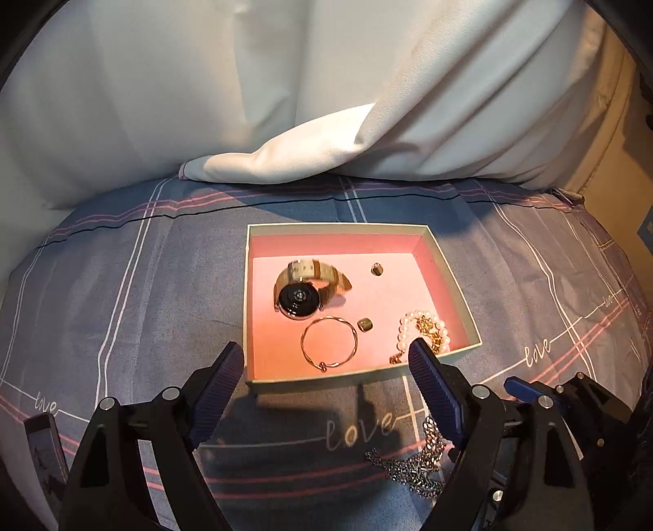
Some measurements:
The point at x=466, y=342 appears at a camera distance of 0.211 m.
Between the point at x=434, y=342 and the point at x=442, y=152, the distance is 0.243 m.
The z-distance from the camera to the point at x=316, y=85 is 0.240 m.
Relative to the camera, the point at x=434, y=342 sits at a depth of 0.235 m.
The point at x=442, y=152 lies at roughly 0.284 m from the camera.
